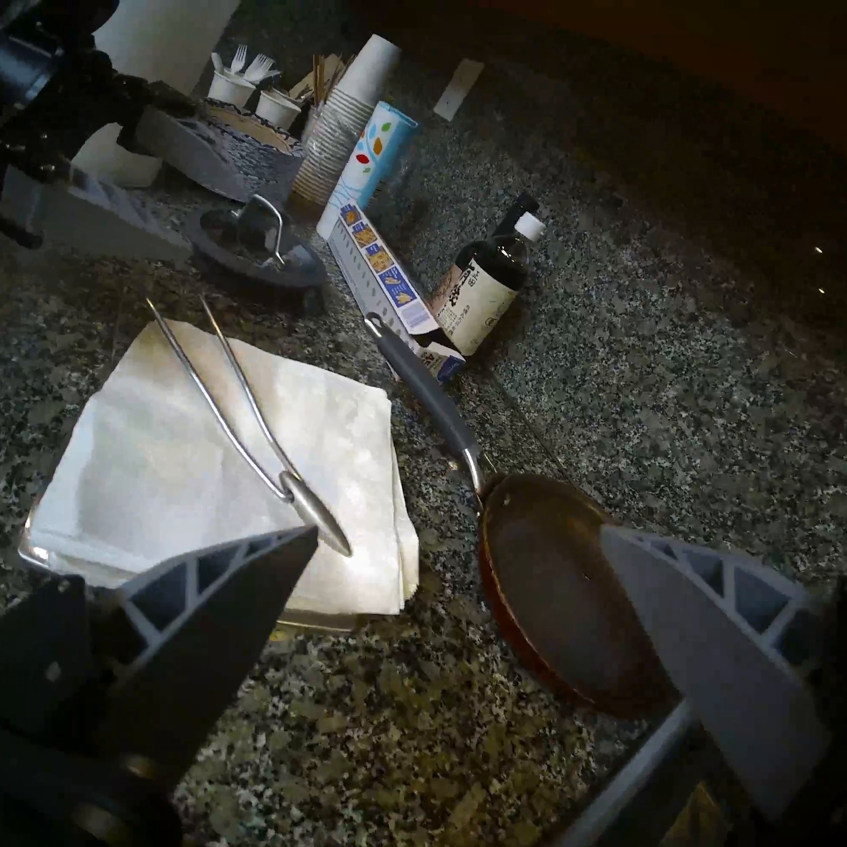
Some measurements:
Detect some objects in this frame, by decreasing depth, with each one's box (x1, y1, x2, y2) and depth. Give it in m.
1. white plastic fork: [244, 54, 274, 83], 0.767 m
2. small white cup: [255, 88, 301, 130], 0.715 m
3. small white cup: [207, 70, 255, 108], 0.665 m
4. stack of paper cups: [293, 35, 400, 205], 0.646 m
5. small white cup: [336, 35, 401, 108], 0.600 m
6. stack of paper cups: [317, 102, 418, 239], 0.536 m
7. dark glass bottle: [431, 213, 545, 356], 0.478 m
8. frying pan: [365, 314, 678, 718], 0.318 m
9. metal tongs: [146, 298, 352, 557], 0.211 m
10. white paper towel: [31, 322, 418, 614], 0.168 m

